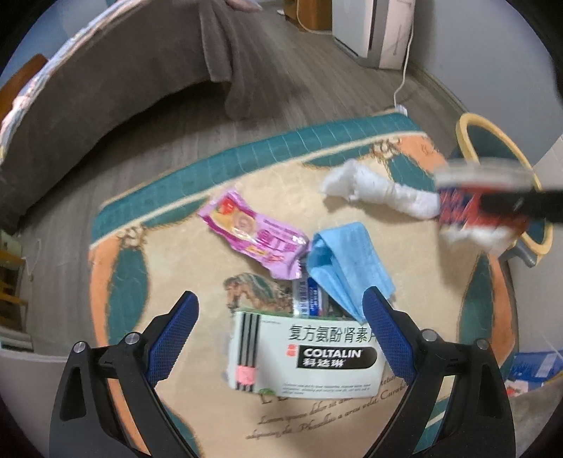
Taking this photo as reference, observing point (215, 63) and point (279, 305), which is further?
point (215, 63)

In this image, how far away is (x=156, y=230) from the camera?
0.220 m

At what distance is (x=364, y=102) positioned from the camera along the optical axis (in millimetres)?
606

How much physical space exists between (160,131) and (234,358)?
0.789 metres

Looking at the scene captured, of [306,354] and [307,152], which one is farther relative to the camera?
[307,152]

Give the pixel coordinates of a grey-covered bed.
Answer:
[105,84]

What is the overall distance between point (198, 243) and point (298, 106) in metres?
0.591

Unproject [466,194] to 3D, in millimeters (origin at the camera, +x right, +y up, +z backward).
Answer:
(150, 32, -127)

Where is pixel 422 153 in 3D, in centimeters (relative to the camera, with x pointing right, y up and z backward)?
(18.3, 10.3, -22.5)

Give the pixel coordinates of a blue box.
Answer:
(535, 366)

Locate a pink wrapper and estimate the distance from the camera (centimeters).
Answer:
(253, 234), 19.0 centimeters

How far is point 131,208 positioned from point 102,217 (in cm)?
6.7

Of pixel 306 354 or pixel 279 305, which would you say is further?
pixel 279 305

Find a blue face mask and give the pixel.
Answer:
(347,268)

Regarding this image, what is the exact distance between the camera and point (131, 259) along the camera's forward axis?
0.212m

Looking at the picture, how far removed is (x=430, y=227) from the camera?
19.2 centimetres

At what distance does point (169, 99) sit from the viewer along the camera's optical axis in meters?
0.723

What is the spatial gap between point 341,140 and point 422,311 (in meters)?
0.207

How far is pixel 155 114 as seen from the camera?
694mm

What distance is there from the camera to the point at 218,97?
0.676 m

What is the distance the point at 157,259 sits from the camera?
211 mm
